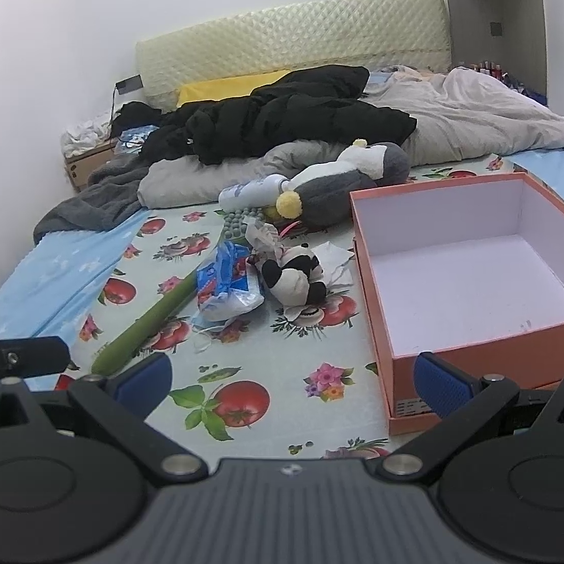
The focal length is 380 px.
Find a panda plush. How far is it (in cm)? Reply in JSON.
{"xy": [293, 278], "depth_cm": 54.1}
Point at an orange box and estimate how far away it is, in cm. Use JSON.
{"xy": [483, 271], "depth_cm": 53.5}
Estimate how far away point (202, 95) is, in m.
1.85
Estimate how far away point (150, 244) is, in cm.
79.7
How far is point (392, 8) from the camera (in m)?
1.74
